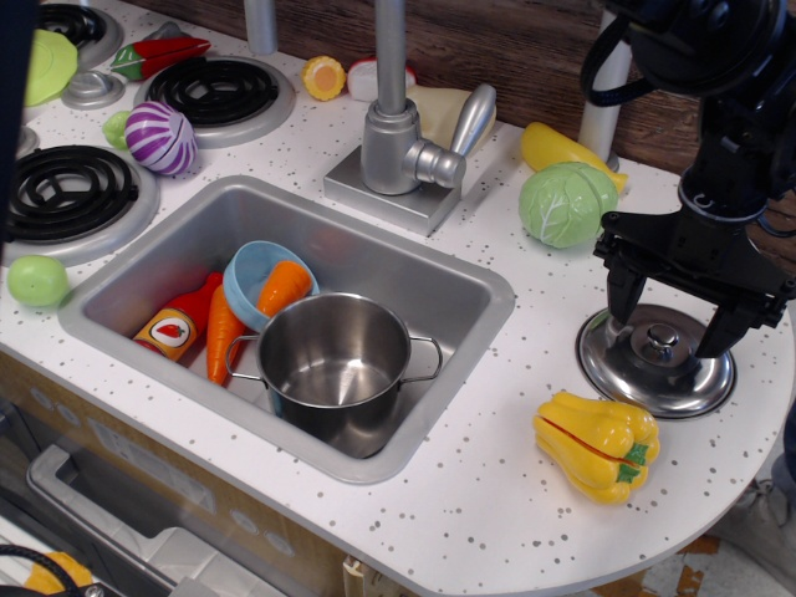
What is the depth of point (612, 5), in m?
0.224
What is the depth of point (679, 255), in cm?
38.4
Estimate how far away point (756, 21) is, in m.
0.225
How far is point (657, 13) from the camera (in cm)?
21.0
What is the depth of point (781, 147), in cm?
30.1
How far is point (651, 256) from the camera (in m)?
0.412
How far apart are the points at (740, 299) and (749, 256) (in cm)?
2.3
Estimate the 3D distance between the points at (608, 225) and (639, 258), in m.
0.027
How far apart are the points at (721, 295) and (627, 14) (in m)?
0.220
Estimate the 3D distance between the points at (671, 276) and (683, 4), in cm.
22.1
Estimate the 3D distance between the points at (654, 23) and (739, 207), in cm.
15.3
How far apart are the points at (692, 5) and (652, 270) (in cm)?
21.9
